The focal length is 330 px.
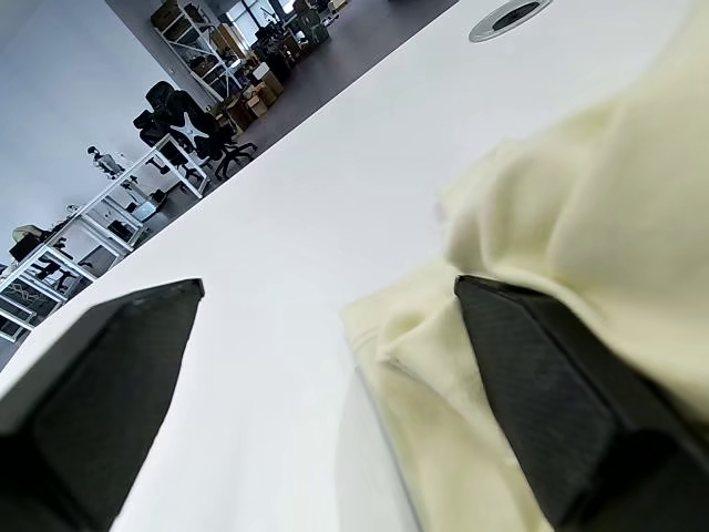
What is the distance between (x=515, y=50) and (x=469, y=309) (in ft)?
0.93

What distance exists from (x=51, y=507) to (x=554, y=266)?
0.10 metres

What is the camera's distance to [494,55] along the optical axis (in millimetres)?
282

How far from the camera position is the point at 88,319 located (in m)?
0.06

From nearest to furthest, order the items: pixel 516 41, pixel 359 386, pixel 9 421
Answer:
1. pixel 9 421
2. pixel 359 386
3. pixel 516 41

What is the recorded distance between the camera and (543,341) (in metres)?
0.06

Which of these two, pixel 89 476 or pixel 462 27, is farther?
pixel 462 27

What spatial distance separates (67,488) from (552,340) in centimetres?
7.9

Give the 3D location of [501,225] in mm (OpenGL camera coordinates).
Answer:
(37, 15, -85)

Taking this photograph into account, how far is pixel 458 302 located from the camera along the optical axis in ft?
0.30

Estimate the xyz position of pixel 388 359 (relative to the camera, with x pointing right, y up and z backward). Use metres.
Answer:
(0.011, -0.027, -0.117)

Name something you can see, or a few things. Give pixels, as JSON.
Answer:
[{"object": "cloth", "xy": [597, 212]}]

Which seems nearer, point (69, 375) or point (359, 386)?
point (69, 375)

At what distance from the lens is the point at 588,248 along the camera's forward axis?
66 millimetres

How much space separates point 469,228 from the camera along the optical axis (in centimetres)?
8.6

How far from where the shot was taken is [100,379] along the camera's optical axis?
0.06 m

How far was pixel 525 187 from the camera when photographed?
0.267 feet

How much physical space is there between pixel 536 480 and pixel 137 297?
0.09 meters
